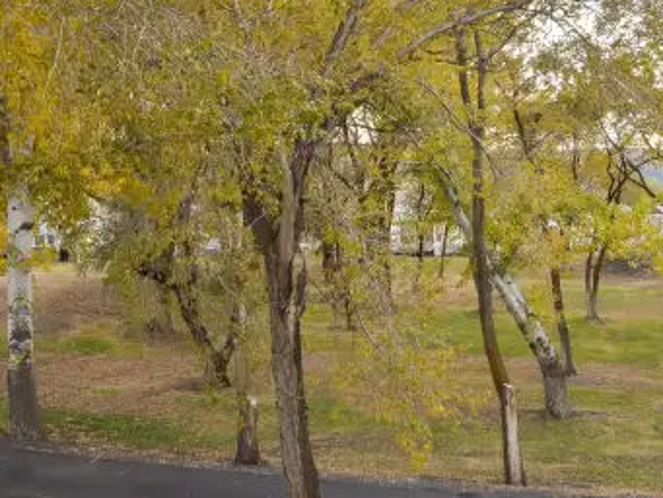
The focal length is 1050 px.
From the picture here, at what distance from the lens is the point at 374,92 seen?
10.0 m

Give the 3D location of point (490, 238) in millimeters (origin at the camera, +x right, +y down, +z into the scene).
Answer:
(3001, -201, 19529)

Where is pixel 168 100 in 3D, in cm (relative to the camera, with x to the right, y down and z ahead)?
(-116, -106, 752)

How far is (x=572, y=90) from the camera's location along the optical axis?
14.2 m

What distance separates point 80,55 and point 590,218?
12506 mm

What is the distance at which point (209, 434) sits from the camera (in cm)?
1976

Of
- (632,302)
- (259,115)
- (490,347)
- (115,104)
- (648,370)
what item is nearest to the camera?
(259,115)

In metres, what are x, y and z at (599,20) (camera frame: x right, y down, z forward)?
(2.49, -2.13, 9.53)

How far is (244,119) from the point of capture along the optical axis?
7093mm

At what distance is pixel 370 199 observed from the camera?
14.2 m

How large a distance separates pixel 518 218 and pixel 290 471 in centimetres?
1028

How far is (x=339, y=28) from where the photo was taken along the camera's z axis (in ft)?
28.6

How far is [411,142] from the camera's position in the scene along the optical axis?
42.6 feet

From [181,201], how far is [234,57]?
6.24 metres

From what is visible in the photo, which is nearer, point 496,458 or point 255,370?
point 255,370

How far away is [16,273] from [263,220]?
806 centimetres

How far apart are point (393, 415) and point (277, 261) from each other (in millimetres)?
3710

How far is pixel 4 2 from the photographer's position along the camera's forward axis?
8.25m

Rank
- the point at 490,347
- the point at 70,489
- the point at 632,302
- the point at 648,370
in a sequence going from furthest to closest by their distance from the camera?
the point at 632,302, the point at 648,370, the point at 490,347, the point at 70,489

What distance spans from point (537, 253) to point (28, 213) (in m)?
9.34

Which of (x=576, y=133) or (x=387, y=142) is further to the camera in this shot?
(x=576, y=133)

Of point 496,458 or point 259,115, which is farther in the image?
point 496,458

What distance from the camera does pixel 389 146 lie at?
13500mm
